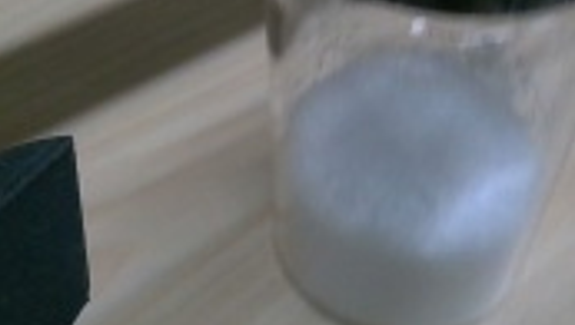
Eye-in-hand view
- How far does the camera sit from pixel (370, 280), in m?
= 0.195
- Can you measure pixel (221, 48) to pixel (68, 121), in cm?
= 6.8
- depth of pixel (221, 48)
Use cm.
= 29.9
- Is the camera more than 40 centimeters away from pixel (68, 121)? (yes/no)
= No.
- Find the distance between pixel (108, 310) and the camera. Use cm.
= 21.9
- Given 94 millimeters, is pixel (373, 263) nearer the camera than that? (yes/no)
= No.
